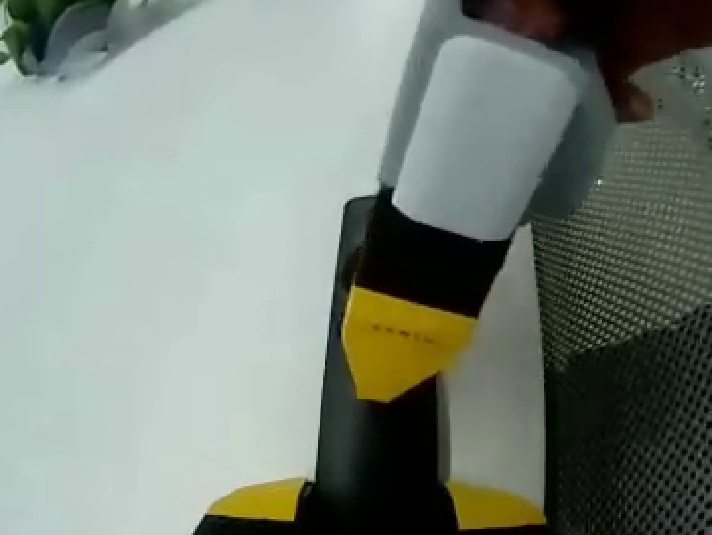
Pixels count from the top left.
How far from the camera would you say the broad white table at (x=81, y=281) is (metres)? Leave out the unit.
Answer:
0.187
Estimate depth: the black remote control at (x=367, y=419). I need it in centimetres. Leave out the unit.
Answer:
11.4
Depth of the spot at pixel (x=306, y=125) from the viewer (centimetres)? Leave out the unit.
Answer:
25.8
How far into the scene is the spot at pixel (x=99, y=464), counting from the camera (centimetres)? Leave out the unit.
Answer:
12.9
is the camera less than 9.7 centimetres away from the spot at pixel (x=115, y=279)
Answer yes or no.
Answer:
no
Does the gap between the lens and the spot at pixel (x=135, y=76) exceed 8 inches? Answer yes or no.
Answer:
yes
